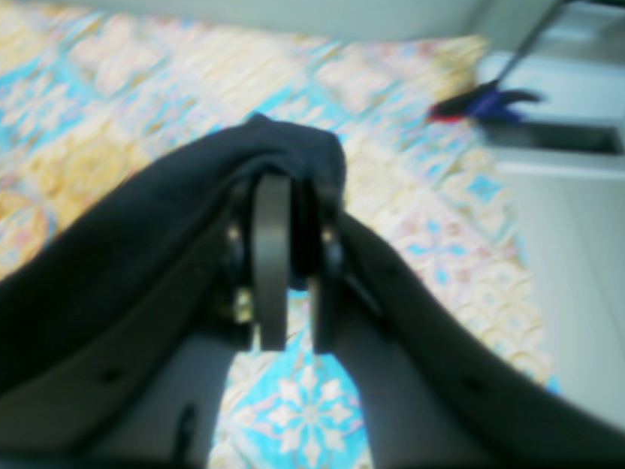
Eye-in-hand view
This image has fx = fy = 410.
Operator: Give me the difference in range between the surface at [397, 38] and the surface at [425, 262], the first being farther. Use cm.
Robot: 11.9 centimetres
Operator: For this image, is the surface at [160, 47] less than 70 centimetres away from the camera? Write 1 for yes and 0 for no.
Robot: 1
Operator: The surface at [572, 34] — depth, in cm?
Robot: 58.3 centimetres
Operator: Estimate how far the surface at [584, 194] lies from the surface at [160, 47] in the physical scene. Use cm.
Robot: 47.2 centimetres
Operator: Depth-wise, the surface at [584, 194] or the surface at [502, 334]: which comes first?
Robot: the surface at [502, 334]
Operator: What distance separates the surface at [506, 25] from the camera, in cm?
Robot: 50.2 centimetres
